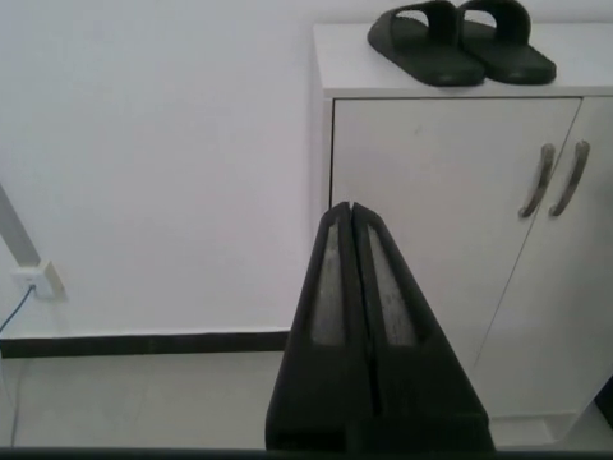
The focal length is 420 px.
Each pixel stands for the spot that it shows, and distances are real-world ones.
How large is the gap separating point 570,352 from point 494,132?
0.423 metres

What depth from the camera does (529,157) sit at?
16.54 inches

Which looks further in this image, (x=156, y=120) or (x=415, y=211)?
(x=156, y=120)

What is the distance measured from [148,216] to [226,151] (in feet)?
0.634

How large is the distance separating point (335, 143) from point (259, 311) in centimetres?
58.3

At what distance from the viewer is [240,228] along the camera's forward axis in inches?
30.31

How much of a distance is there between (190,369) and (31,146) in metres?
0.548

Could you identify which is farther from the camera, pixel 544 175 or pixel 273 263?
pixel 273 263

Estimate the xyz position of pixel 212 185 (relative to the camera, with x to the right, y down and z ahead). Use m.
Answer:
(-0.160, -0.075, 0.717)

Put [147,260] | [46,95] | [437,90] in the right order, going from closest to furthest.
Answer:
[437,90], [46,95], [147,260]

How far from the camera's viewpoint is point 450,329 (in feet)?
1.897

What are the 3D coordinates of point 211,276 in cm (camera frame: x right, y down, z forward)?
(-18.9, 9.3, 83.3)

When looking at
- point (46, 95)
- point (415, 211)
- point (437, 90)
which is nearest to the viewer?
point (437, 90)

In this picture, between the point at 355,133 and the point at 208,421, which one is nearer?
the point at 355,133

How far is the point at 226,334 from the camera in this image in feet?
3.029

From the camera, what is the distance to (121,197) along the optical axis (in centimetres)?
72.2

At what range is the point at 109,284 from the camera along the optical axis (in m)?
0.833

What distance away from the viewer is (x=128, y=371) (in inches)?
36.51

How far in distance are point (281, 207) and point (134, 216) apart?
10.23 inches

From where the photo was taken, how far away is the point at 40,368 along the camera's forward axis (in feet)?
3.053

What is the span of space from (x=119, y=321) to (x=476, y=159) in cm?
79.1

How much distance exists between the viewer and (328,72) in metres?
0.396

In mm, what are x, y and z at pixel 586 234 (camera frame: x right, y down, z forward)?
(333, 5, 487)
